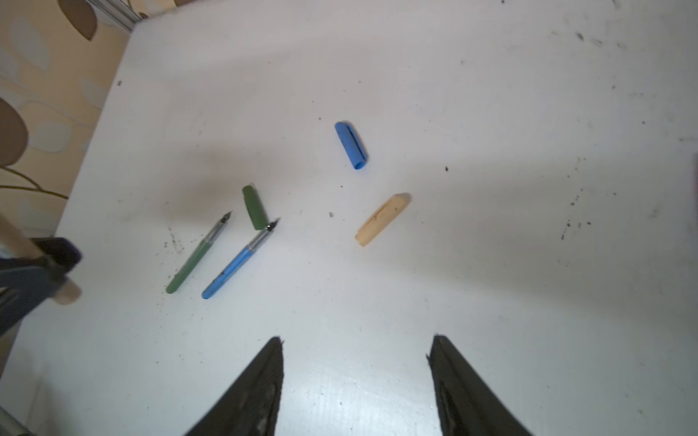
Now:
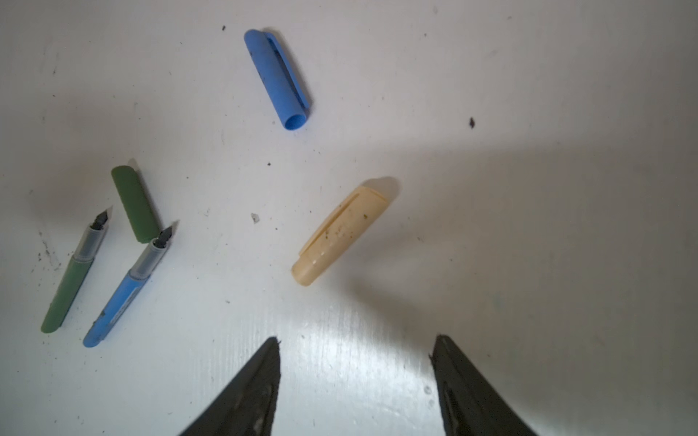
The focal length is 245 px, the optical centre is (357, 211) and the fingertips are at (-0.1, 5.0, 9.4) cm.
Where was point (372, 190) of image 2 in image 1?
[399, 197]
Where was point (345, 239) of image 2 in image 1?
[385, 220]
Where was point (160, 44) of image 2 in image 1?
[279, 123]
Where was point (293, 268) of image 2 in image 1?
[356, 236]
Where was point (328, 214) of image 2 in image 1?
[376, 209]
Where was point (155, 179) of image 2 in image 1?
[266, 194]
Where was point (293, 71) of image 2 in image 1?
[359, 142]
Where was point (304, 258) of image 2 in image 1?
[362, 231]
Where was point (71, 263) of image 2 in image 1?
[202, 243]
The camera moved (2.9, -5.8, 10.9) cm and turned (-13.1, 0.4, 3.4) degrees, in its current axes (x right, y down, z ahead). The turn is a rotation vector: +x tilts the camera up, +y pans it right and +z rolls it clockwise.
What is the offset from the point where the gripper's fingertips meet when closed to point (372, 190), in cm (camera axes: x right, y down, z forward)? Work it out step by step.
Same point in image 1: (399, 197)
Lens distortion: small
With the camera's turn undone = (399, 197) rotated by (13.1, -0.4, -3.4) degrees = (396, 137)
Disparity in y = 137 - 190 = -53 px
Pixels from centre = 137 - 211 = -74 px
Depth = (focal length * move down - pixels from centre * move ahead) / disparity = (245 * (-5.8) - (-74) * 10.9) / (-53) = (-1421 - (-806.6)) / (-53) = -614.4 / (-53) = 11.6 cm
Right of the camera = (x - centre x) * depth / focal length = (372 - 357) * 11.6 / 245 = 0.7 cm
Down from the camera = (y - centre y) * depth / focal length = (190 - 211) * 11.6 / 245 = -1.0 cm
From the fingertips = (right, down, depth) - fingertips = (0.7, -1.0, 11.6) - (-0.1, 5.0, 9.4) = (0.8, -6.0, 2.2) cm
Between the fingers? no
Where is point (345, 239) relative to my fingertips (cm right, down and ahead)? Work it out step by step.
Same point in image 1: (385, 220)
Lens distortion: small
With the camera's turn undone = (385, 220) rotated by (13.1, -0.4, -3.4) degrees = (383, 162)
Disparity in y = 162 - 239 = -77 px
Pixels from centre = 162 - 211 = -49 px
Depth = (focal length * move down - pixels from centre * move ahead) / disparity = (245 * (-5.8) - (-49) * 10.9) / (-77) = (-1421 - (-534.1)) / (-77) = -886.9 / (-77) = 11.5 cm
Right of the camera = (x - centre x) * depth / focal length = (345 - 357) * 11.5 / 245 = -0.6 cm
Down from the camera = (y - centre y) * depth / focal length = (239 - 211) * 11.5 / 245 = 1.3 cm
From the fingertips = (right, down, depth) - fingertips = (-0.6, 1.3, 11.5) - (-0.1, 5.0, 9.4) = (-0.5, -3.7, 2.1) cm
Between the fingers? no
